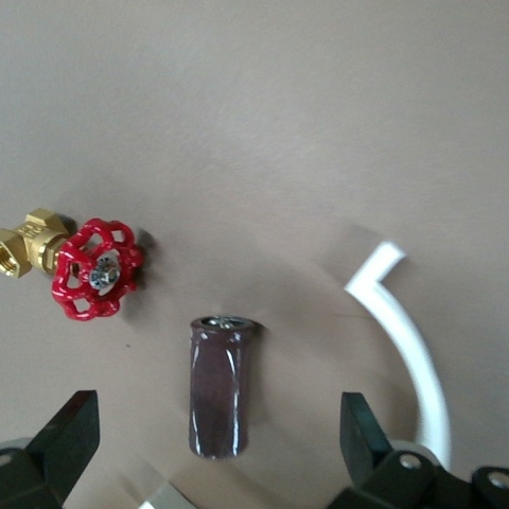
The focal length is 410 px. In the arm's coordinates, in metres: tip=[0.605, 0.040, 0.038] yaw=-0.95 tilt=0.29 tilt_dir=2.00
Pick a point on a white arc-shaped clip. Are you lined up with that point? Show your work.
White arc-shaped clip: pixel (365, 286)
Going straight down, the gripper lands at: (239, 391)
Error right in the picture ≈ 0.056 m
Error up in the picture ≈ 0.049 m
Picture right, in the arm's axes = (cos(yaw), sin(yaw)) = (cos(-0.95), sin(-0.95)) = (0.582, -0.813)
Picture up, in the arm's axes = (-sin(yaw), cos(yaw)) = (0.813, 0.582)
Move = error right × picture right + error up × picture up = 0.056 × (0.582, -0.813) + 0.049 × (0.813, 0.582) = (0.072, -0.017) m
Target = tip + move = (0.605, 0.040) + (0.072, -0.017) = (0.677, 0.023) m
Length of the move = √(0.072² + (-0.017)²) = 0.074 m
Lined up (within 0.02 m)? 0.074 ≥ 0.02, so no
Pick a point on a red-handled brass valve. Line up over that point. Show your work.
Red-handled brass valve: pixel (91, 264)
Going straight down, the gripper lands at: (239, 391)
Error right in the picture ≈ -0.061 m
Error up in the picture ≈ 0.059 m
Picture right, in the arm's axes = (cos(yaw), sin(yaw)) = (cos(-0.95), sin(-0.95)) = (0.582, -0.813)
Picture up, in the arm's axes = (-sin(yaw), cos(yaw)) = (0.813, 0.582)
Move = error right × picture right + error up × picture up = -0.061 × (0.582, -0.813) + 0.059 × (0.813, 0.582) = (0.012, 0.084) m
Target = tip + move = (0.605, 0.040) + (0.012, 0.084) = (0.617, 0.124) m
Length of the move = √(0.012² + 0.084²) = 0.085 m
Lined up to begin with (within 0.02 m)? 0.085 ≥ 0.02, so no
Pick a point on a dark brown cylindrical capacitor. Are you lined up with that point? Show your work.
Dark brown cylindrical capacitor: pixel (222, 338)
Going straight down, the gripper lands at: (239, 391)
Error right in the picture ≈ -0.007 m
Error up in the picture ≈ 0.025 m
Picture right, in the arm's axes = (cos(yaw), sin(yaw)) = (cos(-0.95), sin(-0.95)) = (0.582, -0.813)
Picture up, in the arm's axes = (-sin(yaw), cos(yaw)) = (0.813, 0.582)
Move = error right × picture right + error up × picture up = -0.007 × (0.582, -0.813) + 0.025 × (0.813, 0.582) = (0.016, 0.020) m
Target = tip + move = (0.605, 0.040) + (0.016, 0.020) = (0.621, 0.060) m
Length of the move = √(0.016² + 0.020²) = 0.026 m
Lined up (within 0.02 m)? 0.026 ≥ 0.02, so no
